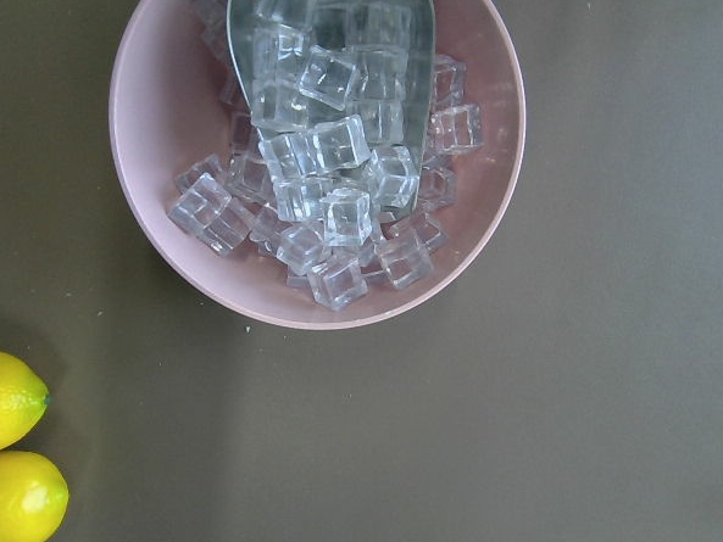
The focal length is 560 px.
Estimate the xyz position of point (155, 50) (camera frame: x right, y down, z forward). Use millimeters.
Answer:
(-103, -110, 283)

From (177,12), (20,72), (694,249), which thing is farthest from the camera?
(694,249)

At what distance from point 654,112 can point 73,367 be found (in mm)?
424

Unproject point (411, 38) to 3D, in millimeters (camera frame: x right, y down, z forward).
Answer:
(25, -115, 279)

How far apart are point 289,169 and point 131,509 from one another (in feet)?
0.913

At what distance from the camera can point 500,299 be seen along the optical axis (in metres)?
0.386

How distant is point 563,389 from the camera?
396 millimetres

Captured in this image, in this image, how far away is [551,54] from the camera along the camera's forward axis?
0.364 meters

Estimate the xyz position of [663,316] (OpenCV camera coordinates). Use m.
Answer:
(0.210, 0.031, 0.391)

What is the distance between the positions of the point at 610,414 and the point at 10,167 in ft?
1.440

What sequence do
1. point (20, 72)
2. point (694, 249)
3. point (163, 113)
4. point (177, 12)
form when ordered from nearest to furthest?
point (177, 12), point (163, 113), point (20, 72), point (694, 249)

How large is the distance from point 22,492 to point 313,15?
1.077 feet

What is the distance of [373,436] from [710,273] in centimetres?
25.9

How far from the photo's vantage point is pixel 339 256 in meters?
0.305

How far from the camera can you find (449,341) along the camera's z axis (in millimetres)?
389

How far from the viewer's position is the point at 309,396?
0.392 meters

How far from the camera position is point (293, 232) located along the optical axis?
11.91 inches

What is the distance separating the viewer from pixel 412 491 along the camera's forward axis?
40.3 cm

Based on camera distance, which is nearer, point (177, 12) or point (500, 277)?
point (177, 12)

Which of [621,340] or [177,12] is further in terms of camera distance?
[621,340]

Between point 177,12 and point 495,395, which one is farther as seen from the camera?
point 495,395

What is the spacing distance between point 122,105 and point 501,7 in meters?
0.239

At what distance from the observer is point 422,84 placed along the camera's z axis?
0.932ft
